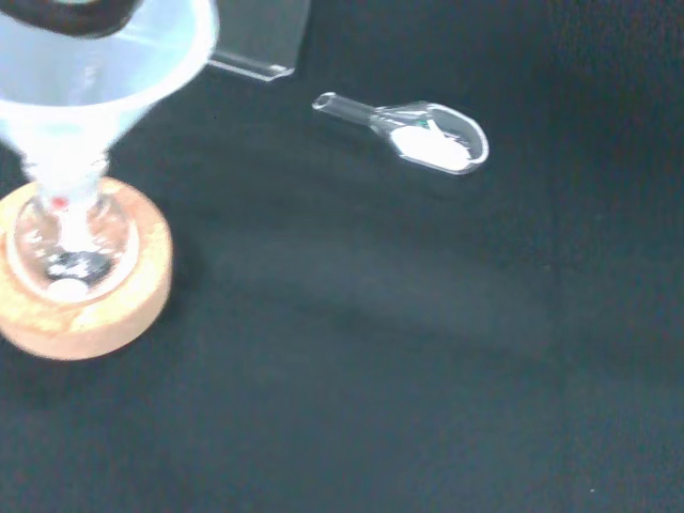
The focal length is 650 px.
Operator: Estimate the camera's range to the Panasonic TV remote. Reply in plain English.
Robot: I can't see the Panasonic TV remote here.
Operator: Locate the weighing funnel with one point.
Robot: [428, 135]
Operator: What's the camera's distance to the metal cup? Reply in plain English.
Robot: I can't spot any metal cup.
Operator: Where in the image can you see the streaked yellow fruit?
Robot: The camera can't see the streaked yellow fruit from here.
